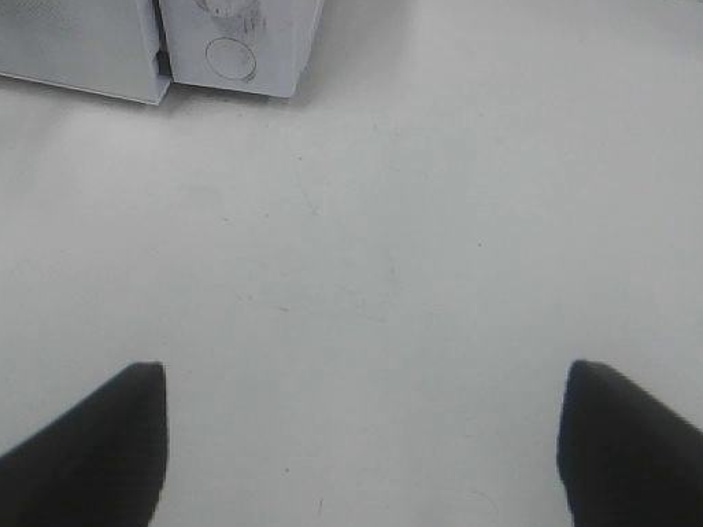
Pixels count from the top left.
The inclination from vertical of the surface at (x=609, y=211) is 90 degrees.
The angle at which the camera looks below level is 53 degrees.
